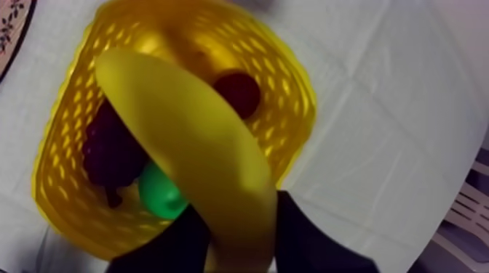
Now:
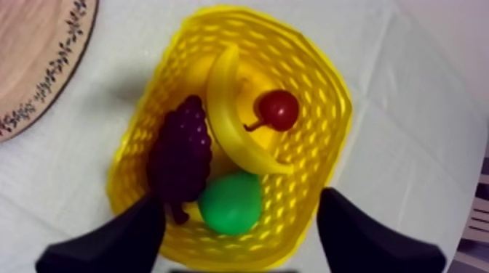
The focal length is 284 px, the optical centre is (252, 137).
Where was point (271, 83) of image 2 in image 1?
[233, 59]
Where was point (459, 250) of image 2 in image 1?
[439, 231]
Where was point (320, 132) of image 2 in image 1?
[278, 129]
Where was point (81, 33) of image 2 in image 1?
[23, 6]
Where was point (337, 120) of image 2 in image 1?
[299, 118]
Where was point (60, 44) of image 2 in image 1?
[3, 21]
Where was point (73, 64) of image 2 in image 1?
[16, 42]
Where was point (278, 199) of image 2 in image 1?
hidden
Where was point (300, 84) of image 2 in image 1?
[263, 67]
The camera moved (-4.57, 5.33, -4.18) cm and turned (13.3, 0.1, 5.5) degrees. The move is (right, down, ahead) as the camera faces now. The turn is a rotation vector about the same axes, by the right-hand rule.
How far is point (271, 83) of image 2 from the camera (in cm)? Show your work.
Same point in image 1: (233, 59)
Lens distortion: small
With the camera's turn undone = (233, 59) rotated by (-13.3, -0.1, -5.5) degrees = (229, 129)
Shift in y = 129 - 83 = 46 px
Pixels from centre = 129 - 137 = -8 px
Depth = (focal length · move down - pixels from centre · move ahead) / shift = (284 · 5.33 - (-8) · (-4.18)) / 46 = (1513.72 - 33.44) / 46 = 1480.28 / 46 = 32.2 cm
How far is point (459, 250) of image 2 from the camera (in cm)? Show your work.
Same point in image 1: (439, 231)
Lens distortion: too large to triangulate
Depth ≈ 92.4 cm
